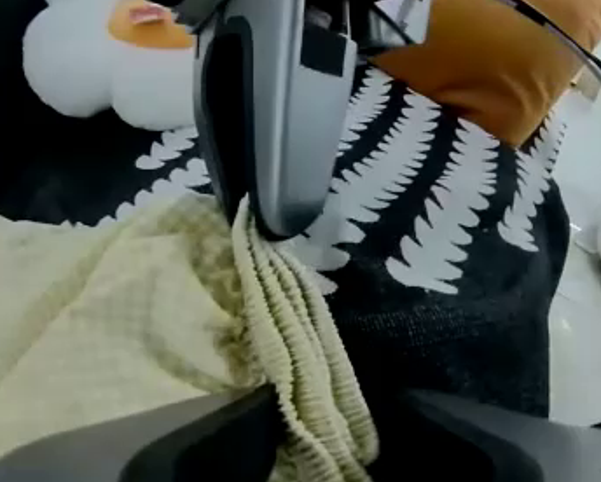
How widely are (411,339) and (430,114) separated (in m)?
0.249

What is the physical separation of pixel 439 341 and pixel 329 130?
0.103 m

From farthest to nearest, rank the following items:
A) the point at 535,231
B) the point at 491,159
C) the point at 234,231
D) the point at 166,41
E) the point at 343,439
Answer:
the point at 166,41, the point at 491,159, the point at 535,231, the point at 234,231, the point at 343,439

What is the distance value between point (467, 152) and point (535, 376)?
0.201m

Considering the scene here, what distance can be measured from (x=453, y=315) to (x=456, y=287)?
28 millimetres

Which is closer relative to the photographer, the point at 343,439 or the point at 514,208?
the point at 343,439

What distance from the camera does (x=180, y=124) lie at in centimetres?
25.9

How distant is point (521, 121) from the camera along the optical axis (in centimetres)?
21.3

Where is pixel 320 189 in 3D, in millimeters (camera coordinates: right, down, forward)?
(7, -19, 98)

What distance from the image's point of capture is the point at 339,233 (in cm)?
15.8

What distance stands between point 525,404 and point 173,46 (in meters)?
0.443

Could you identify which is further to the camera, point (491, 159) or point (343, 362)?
point (491, 159)

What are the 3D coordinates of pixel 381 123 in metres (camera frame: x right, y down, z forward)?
(0.082, -0.124, 0.257)

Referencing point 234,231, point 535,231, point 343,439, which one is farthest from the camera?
point 535,231

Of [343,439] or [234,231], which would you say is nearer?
[343,439]

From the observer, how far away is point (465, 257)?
15.2 centimetres

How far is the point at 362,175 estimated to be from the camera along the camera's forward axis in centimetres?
20.0

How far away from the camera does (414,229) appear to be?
0.164m

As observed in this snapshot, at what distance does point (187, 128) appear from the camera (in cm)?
26.1

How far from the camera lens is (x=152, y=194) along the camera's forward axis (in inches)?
7.84

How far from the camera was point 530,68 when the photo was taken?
18.6 centimetres

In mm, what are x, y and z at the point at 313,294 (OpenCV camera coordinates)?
(5, 21, 101)

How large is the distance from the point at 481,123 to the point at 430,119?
0.056 metres
